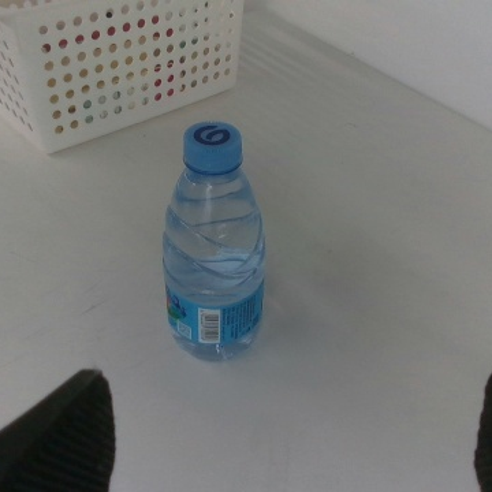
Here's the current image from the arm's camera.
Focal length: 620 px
If you use the basket at pixel (x=97, y=62) as a reference, is the bottle at pixel (x=216, y=246) on the left or the right in the photo?
right
With the basket at pixel (x=97, y=62) as the destination, does the bottle at pixel (x=216, y=246) travel closer to the camera or farther from the camera?
farther
Looking at the gripper camera image, is the bottle at pixel (x=216, y=246) wider than 1 in? (yes/no)
Yes
Image-space vertical direction needed to move the basket at pixel (x=97, y=62) onto the bottle at pixel (x=216, y=246): up or down?
down
